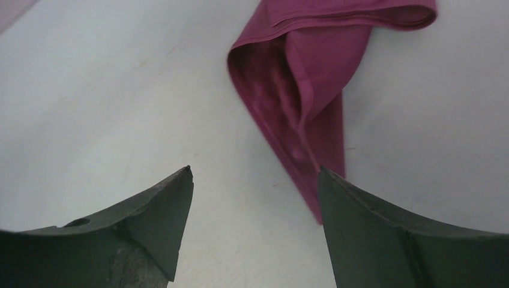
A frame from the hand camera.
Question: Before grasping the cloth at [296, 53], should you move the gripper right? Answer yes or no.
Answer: yes

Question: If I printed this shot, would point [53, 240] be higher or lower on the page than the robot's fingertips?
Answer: lower

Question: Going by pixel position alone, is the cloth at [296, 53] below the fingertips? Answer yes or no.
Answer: no

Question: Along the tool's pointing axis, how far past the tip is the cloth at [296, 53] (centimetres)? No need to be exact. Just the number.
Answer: 9

